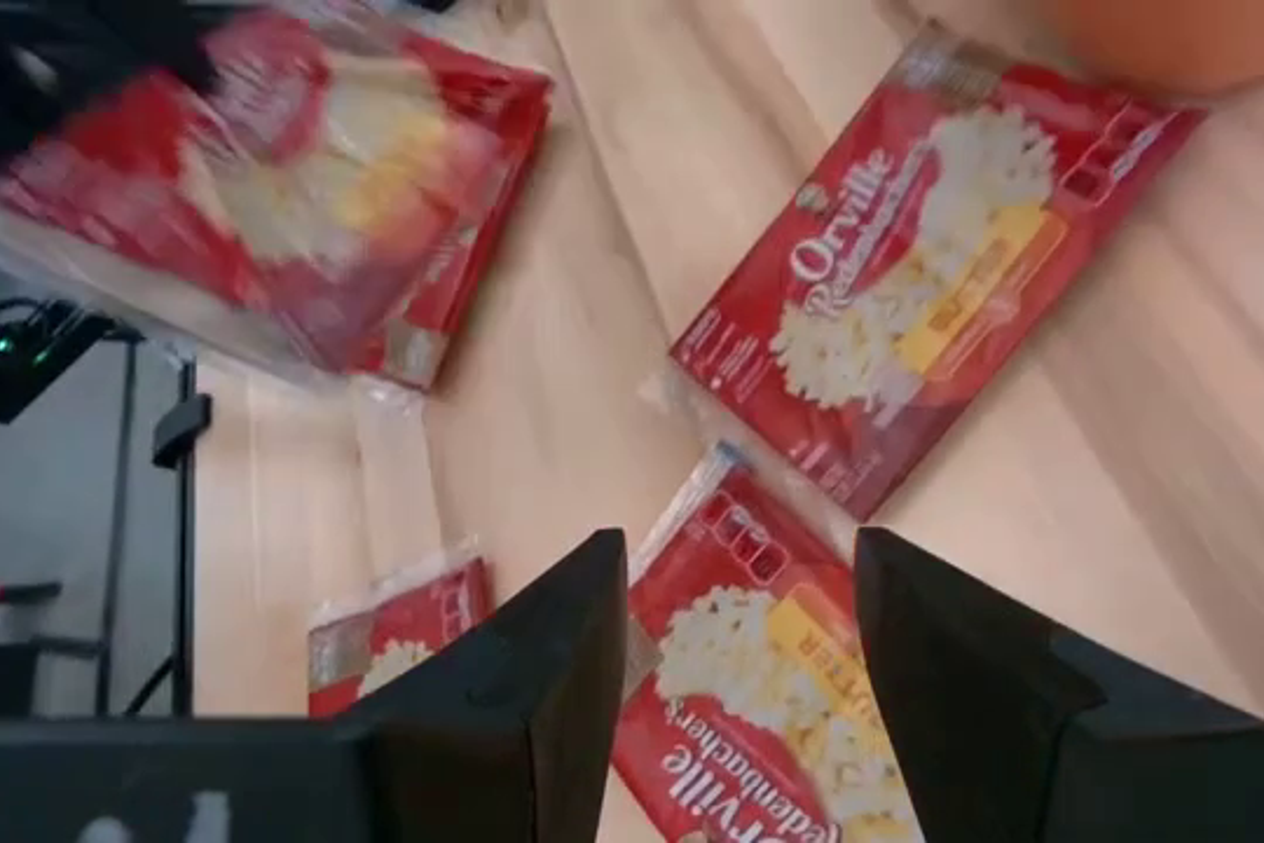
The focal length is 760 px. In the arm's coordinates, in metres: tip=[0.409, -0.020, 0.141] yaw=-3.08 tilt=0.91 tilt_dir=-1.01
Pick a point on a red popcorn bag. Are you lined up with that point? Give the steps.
Red popcorn bag: at (988, 167)
Where the gripper would land, going straight down: (969, 653)
Gap right in the image ≈ 0.032 m
Gap up in the image ≈ 0.148 m
Image right, in the arm's axes = (cos(yaw), sin(yaw)) = (cos(-3.08), sin(-3.08)) = (-0.998, -0.062)
Image up, in the arm's axes = (-sin(yaw), cos(yaw)) = (0.062, -0.998)
Move = gap right * image right + gap up * image up = 0.032 * (-0.998, -0.062) + 0.148 * (0.062, -0.998) = (-0.023, -0.150) m
New position = tip + move = (0.409, -0.020) + (-0.023, -0.150) = (0.386, -0.170) m
Distance to move = sqrt((-0.023)^2 + (-0.150)^2) = 0.152 m
Lined up (within 0.02 m)? 0.152 >= 0.02, so no
